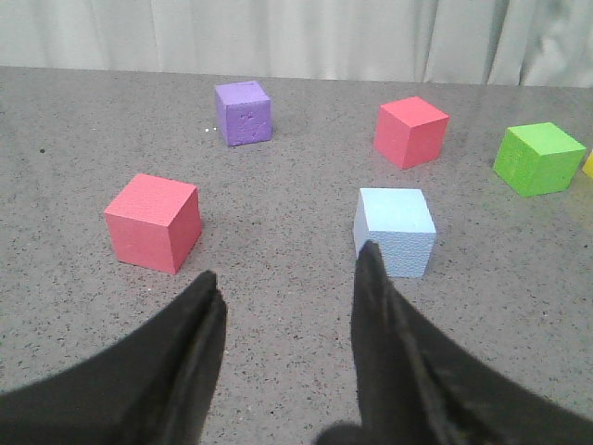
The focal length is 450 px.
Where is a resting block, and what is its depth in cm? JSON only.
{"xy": [153, 220], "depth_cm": 38.8}
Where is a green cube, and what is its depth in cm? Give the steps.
Location: (538, 159)
Opposite edges: (519, 194), (554, 124)
Size in the image = √((554 − 519)² + (194 − 124)²) = 78 px
True size ≈ 9.4 cm
Distance = focal length × true size / size in the image = 450 × 9.4 / 78 = 54.2 cm
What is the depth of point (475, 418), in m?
0.06
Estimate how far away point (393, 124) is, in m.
0.56
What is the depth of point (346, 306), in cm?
40.1
